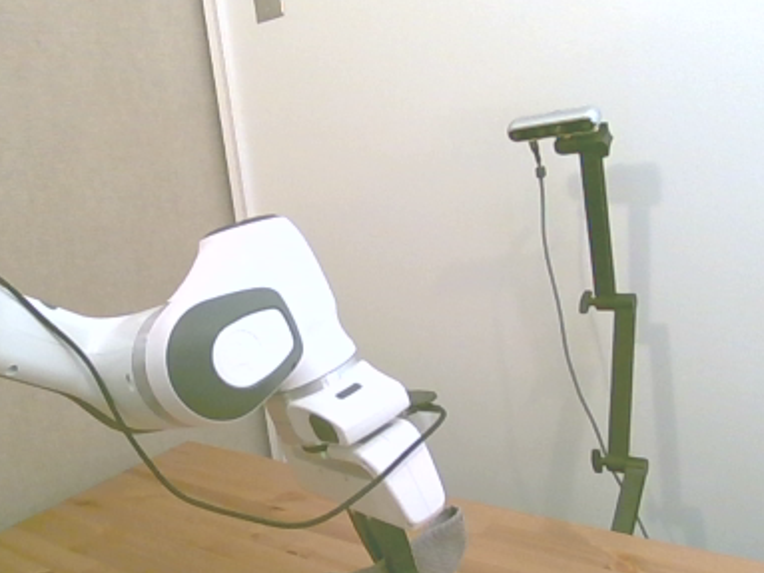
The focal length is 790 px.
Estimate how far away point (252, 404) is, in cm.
55.3
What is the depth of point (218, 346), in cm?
53.1
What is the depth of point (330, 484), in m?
0.679
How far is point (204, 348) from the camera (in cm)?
52.6
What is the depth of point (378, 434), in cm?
58.0
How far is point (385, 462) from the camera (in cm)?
56.9
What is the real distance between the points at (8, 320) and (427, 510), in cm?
33.0
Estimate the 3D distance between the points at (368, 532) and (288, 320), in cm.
21.9
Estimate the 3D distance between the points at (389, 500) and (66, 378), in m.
0.259
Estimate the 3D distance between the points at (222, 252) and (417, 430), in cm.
19.4
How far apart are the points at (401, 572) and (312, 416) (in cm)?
17.7
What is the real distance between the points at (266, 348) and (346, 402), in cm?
7.8
